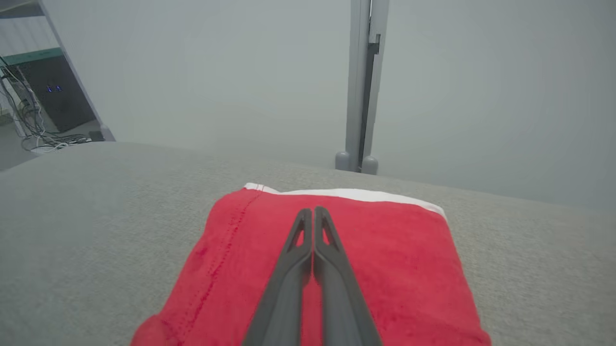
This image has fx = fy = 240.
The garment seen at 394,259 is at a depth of 14.4 centimeters.
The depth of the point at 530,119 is 43.9 centimeters.
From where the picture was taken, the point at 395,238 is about 15.4 centimeters away.
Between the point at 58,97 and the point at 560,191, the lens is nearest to the point at 560,191.
